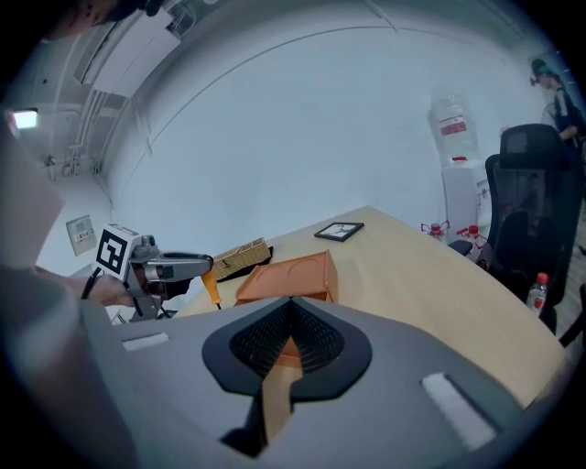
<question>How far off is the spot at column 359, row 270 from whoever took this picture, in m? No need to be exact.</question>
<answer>I'd estimate 0.34 metres.</answer>
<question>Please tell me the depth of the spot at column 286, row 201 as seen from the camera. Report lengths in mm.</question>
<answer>Estimated at 906 millimetres.</answer>
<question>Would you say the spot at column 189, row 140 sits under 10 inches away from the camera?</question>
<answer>no</answer>
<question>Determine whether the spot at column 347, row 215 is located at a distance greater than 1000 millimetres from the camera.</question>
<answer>no</answer>
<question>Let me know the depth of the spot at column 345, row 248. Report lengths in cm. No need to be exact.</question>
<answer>Around 48 centimetres.</answer>
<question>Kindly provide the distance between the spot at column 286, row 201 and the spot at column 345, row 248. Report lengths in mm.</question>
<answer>They're about 553 millimetres apart.</answer>
